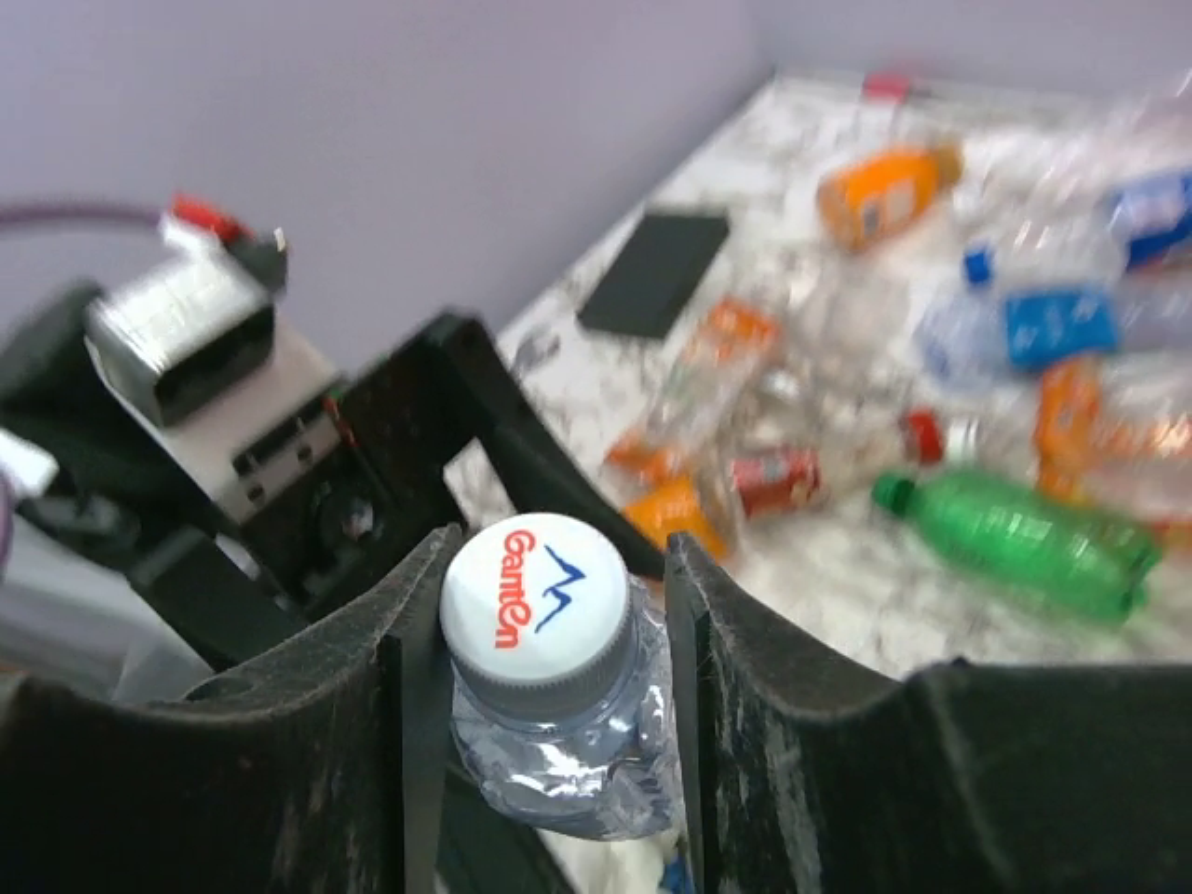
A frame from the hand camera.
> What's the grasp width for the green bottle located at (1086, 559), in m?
0.054 m
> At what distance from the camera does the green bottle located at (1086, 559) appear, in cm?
37.7 cm
